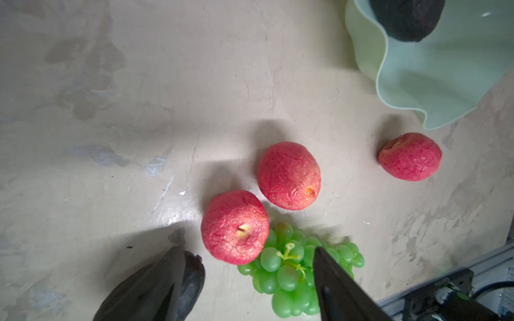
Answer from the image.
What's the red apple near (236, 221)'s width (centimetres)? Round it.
5

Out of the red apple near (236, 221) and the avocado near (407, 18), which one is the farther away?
avocado

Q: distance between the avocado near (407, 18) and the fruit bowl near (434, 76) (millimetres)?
86

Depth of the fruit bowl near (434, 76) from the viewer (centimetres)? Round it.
21

